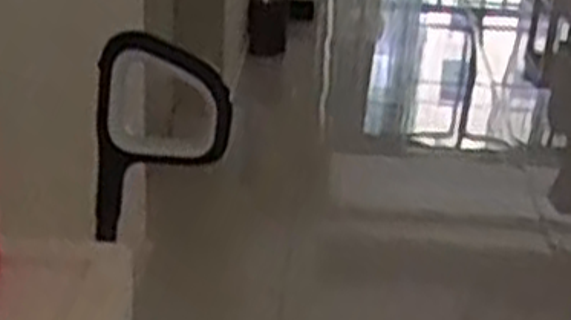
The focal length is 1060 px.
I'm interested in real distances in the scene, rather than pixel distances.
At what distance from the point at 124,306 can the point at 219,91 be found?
518mm

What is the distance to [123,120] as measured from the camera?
4.068 feet

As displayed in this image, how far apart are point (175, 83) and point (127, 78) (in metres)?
0.055

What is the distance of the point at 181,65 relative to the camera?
1.253m

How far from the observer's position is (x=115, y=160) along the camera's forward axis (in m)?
1.254

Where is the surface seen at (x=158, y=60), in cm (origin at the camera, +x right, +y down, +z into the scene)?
(-14.8, -11.5, 124.0)

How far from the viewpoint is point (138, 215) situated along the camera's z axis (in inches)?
109.95

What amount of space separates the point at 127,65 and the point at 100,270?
50.0cm

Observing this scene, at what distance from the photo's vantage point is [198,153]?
1263 millimetres

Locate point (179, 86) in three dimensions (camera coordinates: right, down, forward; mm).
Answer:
(-123, -85, 1235)

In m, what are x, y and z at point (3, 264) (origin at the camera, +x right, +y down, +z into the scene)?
(-0.202, 0.074, 0.758)

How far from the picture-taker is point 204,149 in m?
1.266

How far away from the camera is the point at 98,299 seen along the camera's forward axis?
72.7 cm

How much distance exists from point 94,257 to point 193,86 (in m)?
0.492

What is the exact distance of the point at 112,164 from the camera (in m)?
1.261

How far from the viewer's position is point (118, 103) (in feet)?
4.063
